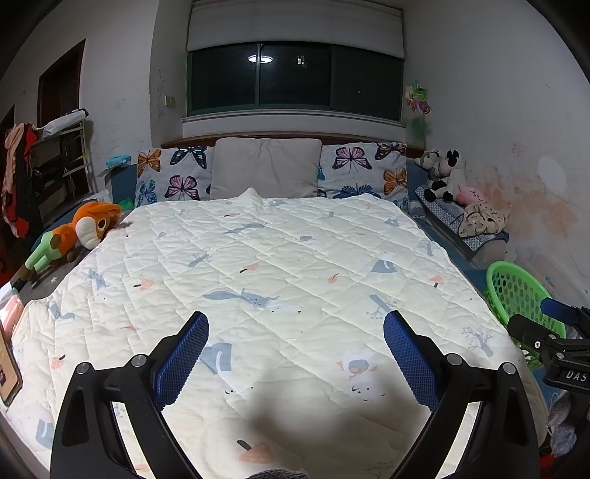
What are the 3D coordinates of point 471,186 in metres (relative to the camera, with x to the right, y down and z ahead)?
(1.086, -0.396, 1.039)

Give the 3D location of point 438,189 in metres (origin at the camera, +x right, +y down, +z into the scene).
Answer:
(0.877, -0.369, 1.142)

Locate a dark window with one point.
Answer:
[295,77]

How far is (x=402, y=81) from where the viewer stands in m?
1.572

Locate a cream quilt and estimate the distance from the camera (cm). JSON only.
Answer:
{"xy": [280, 265], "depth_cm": 35.5}

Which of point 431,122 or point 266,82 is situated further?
point 266,82

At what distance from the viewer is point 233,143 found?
44.30 inches

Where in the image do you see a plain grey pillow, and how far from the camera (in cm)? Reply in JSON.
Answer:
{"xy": [266, 168], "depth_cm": 111.6}

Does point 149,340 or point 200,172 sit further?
point 200,172

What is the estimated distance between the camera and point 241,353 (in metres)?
0.220

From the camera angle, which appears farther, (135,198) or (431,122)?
(431,122)

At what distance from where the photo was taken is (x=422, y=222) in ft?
4.182

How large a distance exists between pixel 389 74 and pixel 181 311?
243.3cm

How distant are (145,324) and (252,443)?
199 millimetres

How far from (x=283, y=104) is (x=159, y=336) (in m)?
2.077

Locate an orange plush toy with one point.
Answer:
(85, 227)

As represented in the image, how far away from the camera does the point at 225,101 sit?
1.684 meters

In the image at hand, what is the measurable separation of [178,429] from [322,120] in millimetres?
2083

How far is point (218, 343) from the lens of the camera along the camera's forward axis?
0.228m

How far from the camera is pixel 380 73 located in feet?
5.090

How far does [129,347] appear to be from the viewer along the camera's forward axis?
8.03 inches

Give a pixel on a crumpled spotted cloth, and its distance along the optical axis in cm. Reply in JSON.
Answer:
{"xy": [483, 217], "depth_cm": 80.8}
